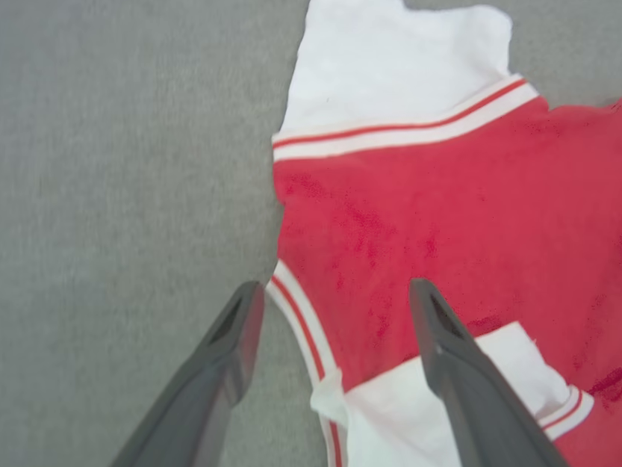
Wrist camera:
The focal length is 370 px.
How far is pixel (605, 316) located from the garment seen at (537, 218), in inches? 2.7 in.
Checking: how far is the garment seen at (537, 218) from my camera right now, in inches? 8.2 in.
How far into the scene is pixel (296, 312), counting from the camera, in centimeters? 19.1 cm.
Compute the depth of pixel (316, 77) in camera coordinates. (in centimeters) 22.2 cm.
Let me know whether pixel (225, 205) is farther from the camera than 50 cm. No.
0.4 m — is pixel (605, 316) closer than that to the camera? Yes.
